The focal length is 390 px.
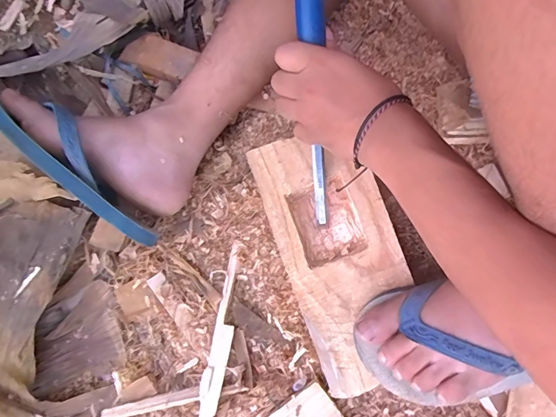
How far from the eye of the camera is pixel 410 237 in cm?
43.1

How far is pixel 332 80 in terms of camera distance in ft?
1.042

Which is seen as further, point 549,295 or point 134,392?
point 134,392

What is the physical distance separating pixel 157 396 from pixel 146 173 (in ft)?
0.839

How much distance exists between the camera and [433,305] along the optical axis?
0.332 m

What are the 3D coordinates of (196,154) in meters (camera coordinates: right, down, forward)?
(-0.089, -0.059, 0.432)

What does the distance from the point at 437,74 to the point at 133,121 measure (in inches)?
13.58

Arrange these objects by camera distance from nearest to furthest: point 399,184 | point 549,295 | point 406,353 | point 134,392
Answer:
point 549,295
point 399,184
point 406,353
point 134,392

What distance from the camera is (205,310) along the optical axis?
0.464 meters

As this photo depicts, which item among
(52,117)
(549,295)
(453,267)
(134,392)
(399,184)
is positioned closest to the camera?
(549,295)

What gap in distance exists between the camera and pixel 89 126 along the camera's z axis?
0.423 metres

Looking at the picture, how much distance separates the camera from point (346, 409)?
433 millimetres

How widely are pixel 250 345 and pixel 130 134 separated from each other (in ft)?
0.869

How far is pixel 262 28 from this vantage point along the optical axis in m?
0.416

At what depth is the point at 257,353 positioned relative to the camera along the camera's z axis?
44.4cm

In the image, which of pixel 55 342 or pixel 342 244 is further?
pixel 55 342

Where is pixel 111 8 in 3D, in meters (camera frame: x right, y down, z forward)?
(-0.205, -0.246, 0.486)

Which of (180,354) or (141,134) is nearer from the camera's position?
(141,134)

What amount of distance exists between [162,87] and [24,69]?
0.159 meters

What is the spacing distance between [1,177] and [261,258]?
329 mm

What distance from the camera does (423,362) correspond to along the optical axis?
1.084 feet

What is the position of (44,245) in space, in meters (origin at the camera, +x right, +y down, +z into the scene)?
(-0.271, 0.043, 0.459)

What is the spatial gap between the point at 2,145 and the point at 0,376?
31.5cm
